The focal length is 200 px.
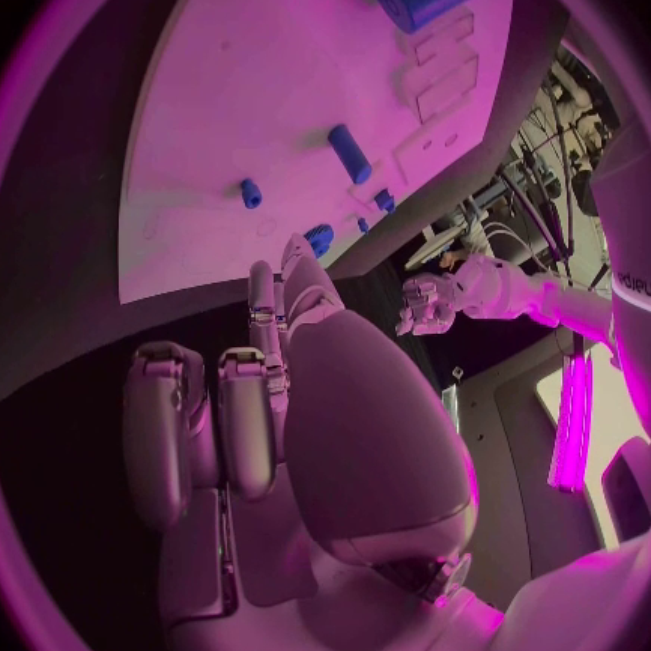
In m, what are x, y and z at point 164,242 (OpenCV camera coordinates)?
(-0.139, -0.058, 0.137)

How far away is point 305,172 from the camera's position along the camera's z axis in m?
0.167

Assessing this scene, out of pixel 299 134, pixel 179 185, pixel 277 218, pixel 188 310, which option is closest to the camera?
pixel 179 185

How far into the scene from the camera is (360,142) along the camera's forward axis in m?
0.162

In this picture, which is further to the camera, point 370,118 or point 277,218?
point 277,218

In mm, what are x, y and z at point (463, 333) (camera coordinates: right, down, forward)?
(1885, 67, 2368)

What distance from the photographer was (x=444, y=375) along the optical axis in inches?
102.60

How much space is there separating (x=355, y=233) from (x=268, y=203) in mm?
233

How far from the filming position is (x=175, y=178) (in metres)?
0.098

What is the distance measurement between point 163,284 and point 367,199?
27.2cm

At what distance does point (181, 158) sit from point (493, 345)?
3265 mm

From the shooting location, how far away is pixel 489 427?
166.2 cm

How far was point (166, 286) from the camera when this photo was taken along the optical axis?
7.23 inches

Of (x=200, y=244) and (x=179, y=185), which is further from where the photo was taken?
(x=200, y=244)

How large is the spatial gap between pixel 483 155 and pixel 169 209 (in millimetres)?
551

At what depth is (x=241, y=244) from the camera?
0.210m

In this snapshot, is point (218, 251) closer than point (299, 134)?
No

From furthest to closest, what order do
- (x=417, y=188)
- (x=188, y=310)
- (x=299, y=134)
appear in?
(x=417, y=188), (x=188, y=310), (x=299, y=134)

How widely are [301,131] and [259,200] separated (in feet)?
0.173

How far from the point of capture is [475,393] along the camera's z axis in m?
2.174

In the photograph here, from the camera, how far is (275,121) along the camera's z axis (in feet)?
0.351

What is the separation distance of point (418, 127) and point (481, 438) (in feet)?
7.992

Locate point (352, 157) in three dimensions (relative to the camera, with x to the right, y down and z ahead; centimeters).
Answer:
(1.8, -9.5, 12.4)
